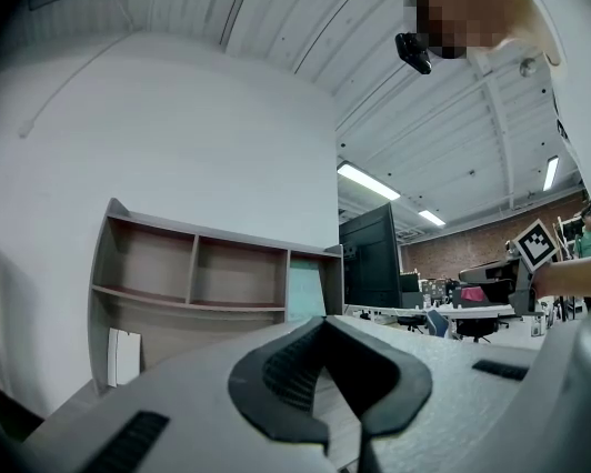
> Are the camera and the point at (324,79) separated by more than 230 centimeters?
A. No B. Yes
A.
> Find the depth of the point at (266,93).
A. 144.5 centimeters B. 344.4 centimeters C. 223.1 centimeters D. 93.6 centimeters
D.
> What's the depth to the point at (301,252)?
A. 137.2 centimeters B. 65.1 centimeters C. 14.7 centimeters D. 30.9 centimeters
B.
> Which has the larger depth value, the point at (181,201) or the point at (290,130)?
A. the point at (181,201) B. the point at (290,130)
B.
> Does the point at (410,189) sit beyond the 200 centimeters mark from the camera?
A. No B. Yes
B.
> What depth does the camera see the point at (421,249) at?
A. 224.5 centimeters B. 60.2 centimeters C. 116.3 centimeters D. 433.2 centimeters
D.
